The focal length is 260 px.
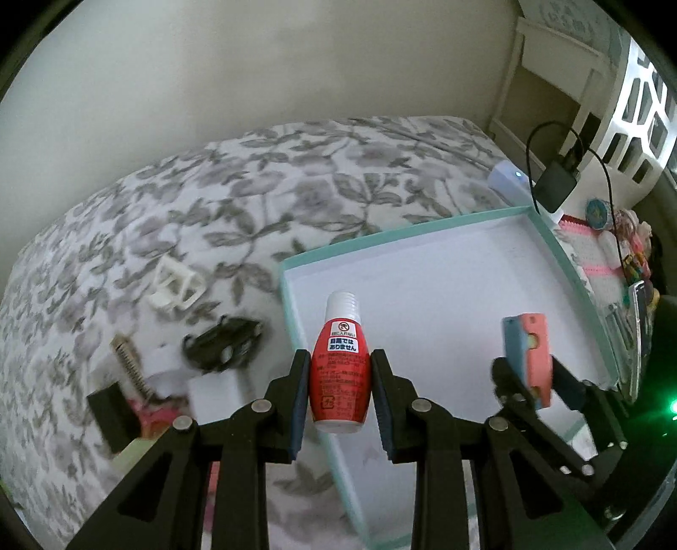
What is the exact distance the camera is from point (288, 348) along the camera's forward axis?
0.20 meters

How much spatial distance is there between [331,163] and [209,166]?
0.18m

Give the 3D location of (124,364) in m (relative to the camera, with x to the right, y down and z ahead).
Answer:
(-0.192, 0.066, 0.169)

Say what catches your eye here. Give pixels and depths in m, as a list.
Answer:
- black toy car [221,345]: 0.152 m
- red bottle [339,369]: 0.100 m
- shallow teal-rimmed tray [546,224]: 0.219 m
- floral bedspread [253,186]: 0.283 m

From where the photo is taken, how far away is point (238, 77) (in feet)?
0.96

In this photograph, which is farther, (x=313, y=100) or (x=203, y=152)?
(x=313, y=100)

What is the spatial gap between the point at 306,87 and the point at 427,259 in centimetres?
36.3

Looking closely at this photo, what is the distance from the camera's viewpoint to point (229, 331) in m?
0.17

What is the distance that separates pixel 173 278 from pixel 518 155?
1.947ft

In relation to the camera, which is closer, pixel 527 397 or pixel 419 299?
pixel 527 397

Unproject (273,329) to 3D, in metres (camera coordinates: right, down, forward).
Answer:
(-0.052, 0.031, 0.205)

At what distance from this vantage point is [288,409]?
7.9cm

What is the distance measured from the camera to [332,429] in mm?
96

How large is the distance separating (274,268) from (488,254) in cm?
21.2

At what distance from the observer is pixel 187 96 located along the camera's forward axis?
29.1 cm

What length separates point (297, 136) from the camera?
0.34m

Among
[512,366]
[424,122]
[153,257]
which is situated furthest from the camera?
[424,122]

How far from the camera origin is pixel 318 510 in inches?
5.48
